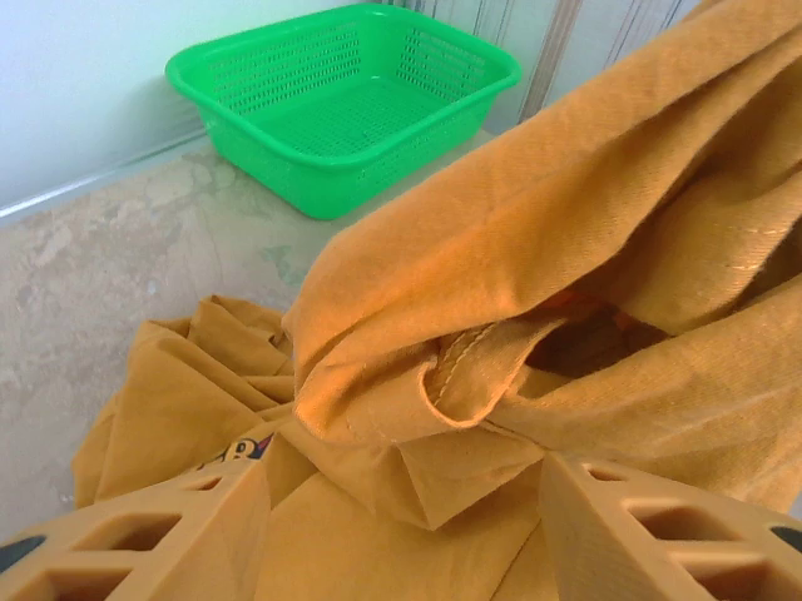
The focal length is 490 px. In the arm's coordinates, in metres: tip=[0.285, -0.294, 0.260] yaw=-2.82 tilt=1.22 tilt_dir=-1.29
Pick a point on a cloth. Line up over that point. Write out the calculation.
Cloth: at (555, 309)
Spot straight below the gripper: below the image
Offset right in the image ~ 0.033 m
Offset up in the image ~ 0.034 m
Image right, in the arm's axes = (cos(yaw), sin(yaw)) = (cos(-2.82), sin(-2.82)) = (-0.949, -0.316)
Image up, in the arm's axes = (-sin(yaw), cos(yaw)) = (0.316, -0.949)
Move = offset right * image right + offset up * image up = 0.033 * (-0.949, -0.316) + 0.034 * (0.316, -0.949) = (-0.021, -0.043) m
Target = tip + move = (0.285, -0.294) + (-0.021, -0.043) = (0.264, -0.337) m
Length of the move = sqrt((-0.021)**2 + (-0.043)**2) = 0.048 m
Lined up to begin with (within 0.02 m)? 0.048 >= 0.02, so no
